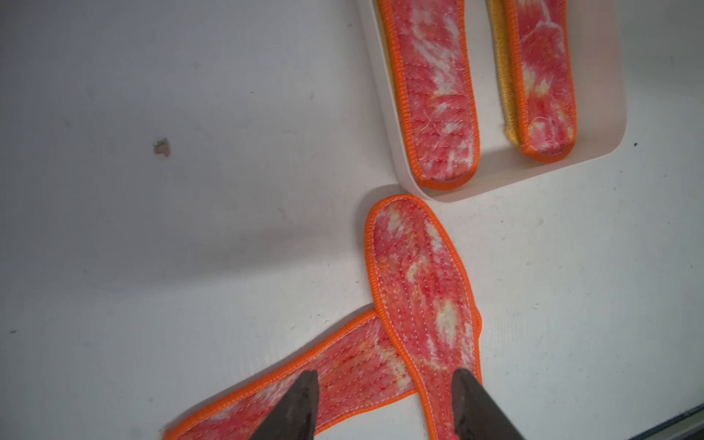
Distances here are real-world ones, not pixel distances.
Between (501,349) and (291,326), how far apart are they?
0.195 metres

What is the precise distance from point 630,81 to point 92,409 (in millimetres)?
528

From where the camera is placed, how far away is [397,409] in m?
0.218

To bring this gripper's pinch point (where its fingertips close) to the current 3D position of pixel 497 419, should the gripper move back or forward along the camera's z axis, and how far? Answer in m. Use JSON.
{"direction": "back", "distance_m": 0.029}

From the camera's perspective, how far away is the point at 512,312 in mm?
236

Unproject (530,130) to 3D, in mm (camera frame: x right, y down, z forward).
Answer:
(134, -80, 206)

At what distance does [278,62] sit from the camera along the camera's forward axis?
0.174 metres

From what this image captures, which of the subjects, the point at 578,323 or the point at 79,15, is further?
the point at 578,323

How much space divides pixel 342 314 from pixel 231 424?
10.7cm

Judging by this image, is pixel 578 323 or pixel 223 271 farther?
pixel 578 323

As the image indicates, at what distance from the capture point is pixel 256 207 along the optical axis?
0.177 m

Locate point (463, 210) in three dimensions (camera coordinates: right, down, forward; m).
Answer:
(0.083, -0.017, 0.217)

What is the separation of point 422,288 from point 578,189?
190mm

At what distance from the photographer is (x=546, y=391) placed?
0.824ft

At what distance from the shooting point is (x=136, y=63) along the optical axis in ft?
0.510

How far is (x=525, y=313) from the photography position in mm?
239

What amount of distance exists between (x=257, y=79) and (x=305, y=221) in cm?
9.8

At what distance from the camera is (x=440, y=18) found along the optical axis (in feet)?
0.584

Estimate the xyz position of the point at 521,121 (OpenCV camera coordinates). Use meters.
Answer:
(0.127, -0.087, 0.205)

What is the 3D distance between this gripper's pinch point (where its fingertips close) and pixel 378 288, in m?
0.098

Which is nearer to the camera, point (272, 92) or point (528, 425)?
point (272, 92)

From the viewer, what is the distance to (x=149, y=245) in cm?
16.4

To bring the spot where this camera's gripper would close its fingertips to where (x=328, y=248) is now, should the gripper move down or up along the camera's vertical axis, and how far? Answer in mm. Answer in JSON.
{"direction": "up", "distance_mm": 38}

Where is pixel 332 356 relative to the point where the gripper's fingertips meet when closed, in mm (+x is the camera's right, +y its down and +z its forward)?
(-29, 42, 99)

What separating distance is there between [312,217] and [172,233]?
9.4cm
